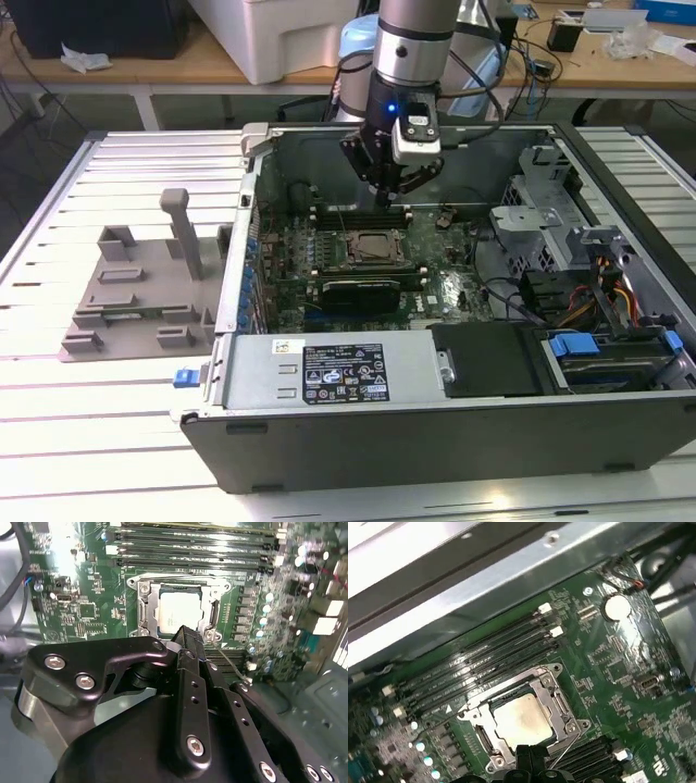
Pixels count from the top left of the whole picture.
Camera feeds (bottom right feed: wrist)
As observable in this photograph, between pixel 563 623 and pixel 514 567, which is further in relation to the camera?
pixel 563 623

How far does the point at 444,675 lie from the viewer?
23.7 centimetres

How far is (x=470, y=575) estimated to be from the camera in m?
0.082

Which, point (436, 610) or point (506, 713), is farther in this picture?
point (506, 713)

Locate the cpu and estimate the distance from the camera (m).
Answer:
(525, 722), 0.232 m

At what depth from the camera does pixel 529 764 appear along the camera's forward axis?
13.1cm

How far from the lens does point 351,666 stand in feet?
0.282

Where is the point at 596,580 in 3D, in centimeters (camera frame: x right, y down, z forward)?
(6.3, -6.2, 22.9)

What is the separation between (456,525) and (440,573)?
0.651 ft

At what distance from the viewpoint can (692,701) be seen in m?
0.217

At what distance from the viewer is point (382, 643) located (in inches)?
3.32

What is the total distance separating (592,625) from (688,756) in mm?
146

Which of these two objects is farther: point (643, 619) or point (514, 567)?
point (643, 619)

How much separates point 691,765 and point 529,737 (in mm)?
146

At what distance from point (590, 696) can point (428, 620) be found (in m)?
0.184

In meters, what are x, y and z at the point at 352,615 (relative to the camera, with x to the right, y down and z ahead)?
(-0.054, -0.012, 0.082)

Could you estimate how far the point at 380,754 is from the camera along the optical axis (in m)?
0.246

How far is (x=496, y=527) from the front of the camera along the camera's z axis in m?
0.079
